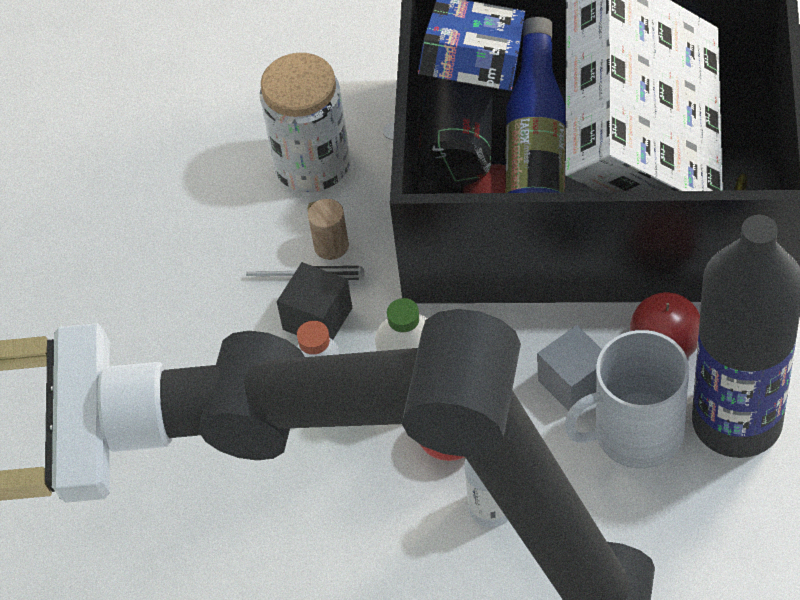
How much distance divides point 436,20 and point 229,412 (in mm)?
600

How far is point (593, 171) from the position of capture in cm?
195.5

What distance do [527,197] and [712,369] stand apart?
0.799 feet

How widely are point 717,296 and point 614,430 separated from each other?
0.676 feet

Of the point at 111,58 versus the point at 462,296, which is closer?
the point at 462,296

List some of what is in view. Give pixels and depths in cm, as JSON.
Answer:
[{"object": "mug", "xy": [637, 381], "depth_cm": 199.6}, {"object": "jar", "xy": [305, 122], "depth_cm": 208.8}]

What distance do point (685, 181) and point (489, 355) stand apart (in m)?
0.629

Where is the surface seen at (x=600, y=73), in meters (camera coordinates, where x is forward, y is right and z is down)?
(1.973, 0.192, -0.217)

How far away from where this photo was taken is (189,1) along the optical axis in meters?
2.359

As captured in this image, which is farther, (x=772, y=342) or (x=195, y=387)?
(x=772, y=342)

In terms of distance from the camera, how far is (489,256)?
202.5 centimetres

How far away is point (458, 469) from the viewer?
1.986 metres

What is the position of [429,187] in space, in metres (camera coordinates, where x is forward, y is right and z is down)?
(2.178, 0.031, -0.119)

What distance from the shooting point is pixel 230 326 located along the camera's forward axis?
6.891 ft

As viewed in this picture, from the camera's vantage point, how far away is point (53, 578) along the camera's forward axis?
1.952 meters

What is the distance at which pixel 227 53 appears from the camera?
2310 mm

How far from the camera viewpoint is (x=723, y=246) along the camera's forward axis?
6.542ft

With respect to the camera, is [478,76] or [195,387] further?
[478,76]
